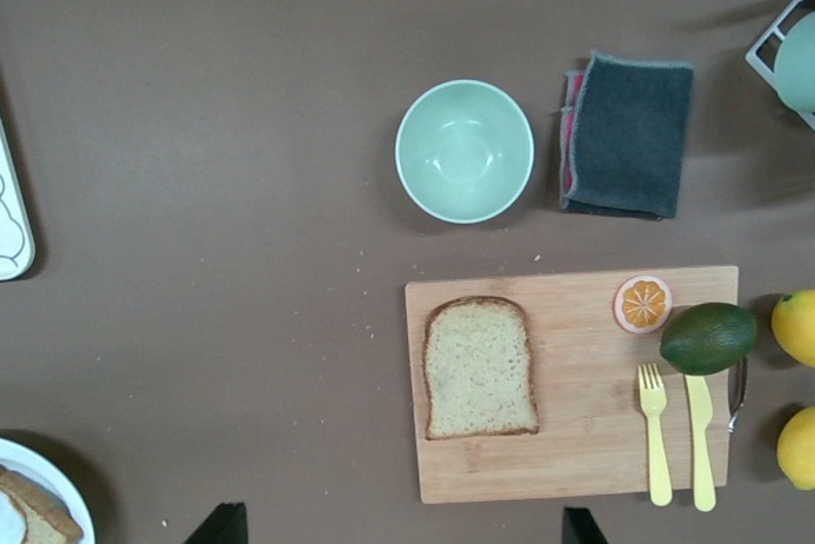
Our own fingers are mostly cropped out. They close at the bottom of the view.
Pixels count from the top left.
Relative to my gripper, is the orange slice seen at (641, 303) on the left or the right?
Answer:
Right
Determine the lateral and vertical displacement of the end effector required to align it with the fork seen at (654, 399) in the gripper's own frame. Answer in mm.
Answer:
Right by 225mm, down by 58mm
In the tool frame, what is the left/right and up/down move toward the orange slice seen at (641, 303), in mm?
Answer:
Right by 208mm, up by 40mm
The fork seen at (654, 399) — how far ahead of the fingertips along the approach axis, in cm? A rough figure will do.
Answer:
37cm
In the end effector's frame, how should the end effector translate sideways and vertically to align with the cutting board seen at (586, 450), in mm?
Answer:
Right by 164mm, down by 117mm
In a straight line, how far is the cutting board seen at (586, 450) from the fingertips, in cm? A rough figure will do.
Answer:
43cm
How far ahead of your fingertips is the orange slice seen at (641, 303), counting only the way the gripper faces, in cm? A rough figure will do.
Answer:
36cm
